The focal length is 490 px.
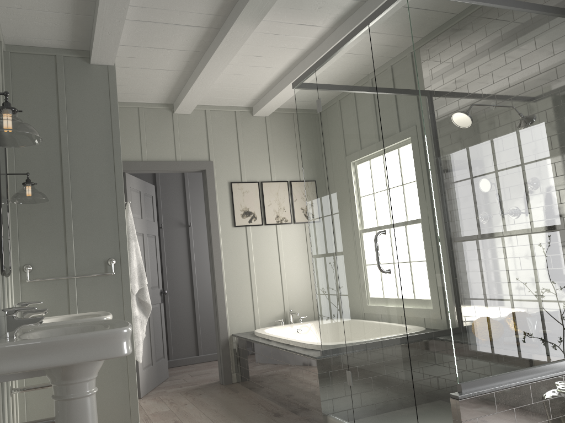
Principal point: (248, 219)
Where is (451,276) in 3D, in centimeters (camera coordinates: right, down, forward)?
(91, 26, 220)

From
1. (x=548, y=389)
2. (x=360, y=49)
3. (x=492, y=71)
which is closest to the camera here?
(x=548, y=389)

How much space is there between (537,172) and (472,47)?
71 centimetres

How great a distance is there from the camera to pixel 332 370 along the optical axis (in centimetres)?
314

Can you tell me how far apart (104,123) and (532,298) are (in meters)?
2.93

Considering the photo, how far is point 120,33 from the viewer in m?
3.19

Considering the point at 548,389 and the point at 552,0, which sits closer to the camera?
the point at 548,389

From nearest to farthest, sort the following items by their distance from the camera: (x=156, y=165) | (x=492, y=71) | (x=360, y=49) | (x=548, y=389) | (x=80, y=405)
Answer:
(x=80, y=405), (x=548, y=389), (x=492, y=71), (x=360, y=49), (x=156, y=165)

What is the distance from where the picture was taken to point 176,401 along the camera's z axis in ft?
13.9

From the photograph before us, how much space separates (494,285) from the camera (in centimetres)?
229

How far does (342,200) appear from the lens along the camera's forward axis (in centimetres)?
293

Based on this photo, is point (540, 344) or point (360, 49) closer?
point (540, 344)

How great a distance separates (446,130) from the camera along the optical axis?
90.7 inches

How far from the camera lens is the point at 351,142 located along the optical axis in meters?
2.81

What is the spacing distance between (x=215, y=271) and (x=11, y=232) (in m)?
2.02

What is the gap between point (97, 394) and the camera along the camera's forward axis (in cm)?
332

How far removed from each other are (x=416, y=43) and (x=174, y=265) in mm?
4288

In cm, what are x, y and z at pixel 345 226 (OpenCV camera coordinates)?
(58, 4, 292)

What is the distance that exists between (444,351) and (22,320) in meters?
1.84

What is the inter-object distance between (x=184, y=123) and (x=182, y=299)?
223 centimetres

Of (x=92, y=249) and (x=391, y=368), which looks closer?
(x=391, y=368)

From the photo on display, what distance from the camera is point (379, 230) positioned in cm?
261

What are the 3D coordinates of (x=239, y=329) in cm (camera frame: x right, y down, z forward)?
(-9, 109, 481)
